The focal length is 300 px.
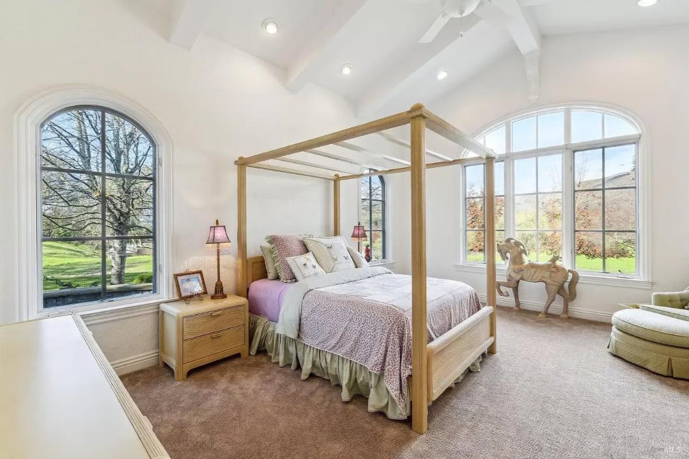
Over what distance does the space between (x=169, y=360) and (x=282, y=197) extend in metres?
2.06

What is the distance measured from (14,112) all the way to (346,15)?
275cm

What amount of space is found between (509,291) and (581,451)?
312 centimetres

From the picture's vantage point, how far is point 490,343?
2760 millimetres

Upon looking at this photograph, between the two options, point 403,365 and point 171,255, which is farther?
point 171,255

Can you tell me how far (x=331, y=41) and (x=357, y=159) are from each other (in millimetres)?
1736

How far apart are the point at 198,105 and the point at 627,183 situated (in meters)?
4.99

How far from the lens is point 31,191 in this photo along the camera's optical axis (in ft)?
7.05

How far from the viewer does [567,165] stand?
13.3 feet

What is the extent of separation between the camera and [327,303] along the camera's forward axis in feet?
7.86

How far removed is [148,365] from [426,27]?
463 centimetres

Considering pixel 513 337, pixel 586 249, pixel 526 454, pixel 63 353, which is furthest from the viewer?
pixel 586 249

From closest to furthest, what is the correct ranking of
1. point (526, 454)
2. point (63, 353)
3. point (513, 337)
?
point (63, 353)
point (526, 454)
point (513, 337)

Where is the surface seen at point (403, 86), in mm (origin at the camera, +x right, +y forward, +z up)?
(822, 4195, 1978)

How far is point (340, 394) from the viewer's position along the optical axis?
2225mm

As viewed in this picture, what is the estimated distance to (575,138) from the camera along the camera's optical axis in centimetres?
400

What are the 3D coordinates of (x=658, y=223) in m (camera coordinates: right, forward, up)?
(3.56, 3.44, 0.07)

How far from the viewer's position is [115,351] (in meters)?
2.50

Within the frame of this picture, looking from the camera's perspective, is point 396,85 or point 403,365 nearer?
point 403,365

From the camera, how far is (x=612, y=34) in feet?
12.0

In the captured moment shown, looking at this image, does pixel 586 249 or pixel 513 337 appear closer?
pixel 513 337

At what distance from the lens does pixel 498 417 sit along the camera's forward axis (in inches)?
76.2

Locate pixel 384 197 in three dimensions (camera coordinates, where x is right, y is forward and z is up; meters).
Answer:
(0.70, 5.23, 0.55)
